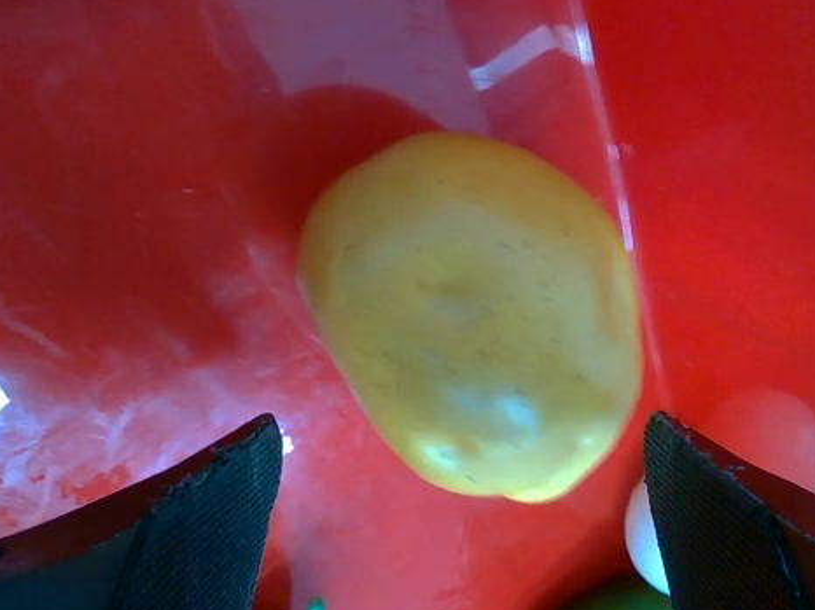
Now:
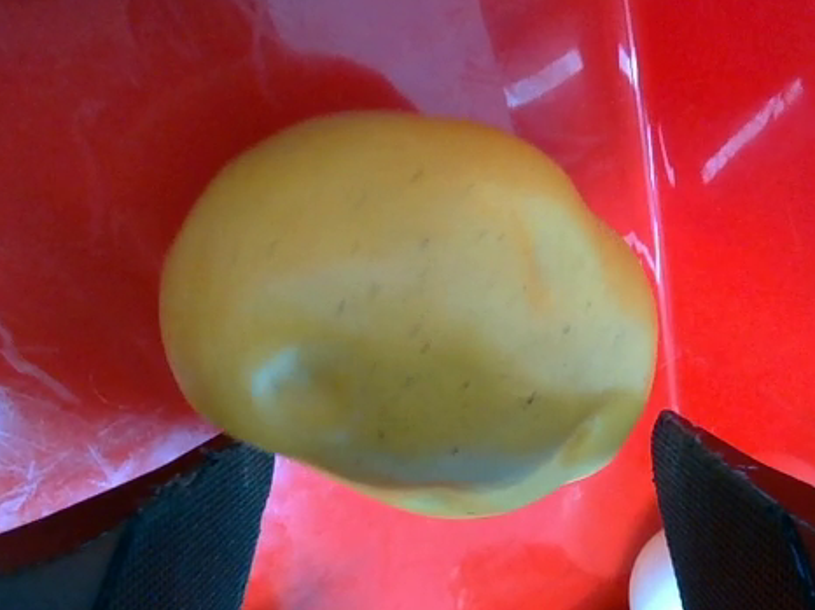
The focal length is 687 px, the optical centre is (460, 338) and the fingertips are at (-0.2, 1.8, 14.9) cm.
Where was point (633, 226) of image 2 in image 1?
[598, 190]
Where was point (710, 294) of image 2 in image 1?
[672, 240]
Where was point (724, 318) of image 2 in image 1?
[686, 260]
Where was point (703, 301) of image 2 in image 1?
[667, 246]
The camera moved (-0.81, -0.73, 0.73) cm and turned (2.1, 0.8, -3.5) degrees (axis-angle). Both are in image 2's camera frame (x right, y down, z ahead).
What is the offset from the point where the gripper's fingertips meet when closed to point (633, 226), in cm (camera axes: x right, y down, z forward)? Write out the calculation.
In image 1: (598, 190)
Lens distortion: small
Without the rotation = (598, 190) rotated by (-2.1, -0.8, 3.5) degrees = (595, 225)
Parallax in x = 595 - 633 = -38 px
Pixels from centre = 595 - 460 = 135 px
Depth = (focal length * move right - pixels from centre * move ahead) / parallax = (687 * (-0.81) - 135 * 0.73) / (-38) = (-556.47 - 98.55) / (-38) = -655.02 / (-38) = 17.2 cm
Right of the camera = (x - centre x) * depth / focal length = (633 - 460) * 17.2 / 687 = 4.3 cm
Down from the camera = (y - centre y) * depth / focal length = (226 - 338) * 17.2 / 687 = -2.8 cm
From the fingertips = (right, down, depth) - fingertips = (4.3, -2.8, 17.2) - (-0.2, 1.8, 14.9) = (4.5, -4.6, 2.3) cm
Between the fingers? no
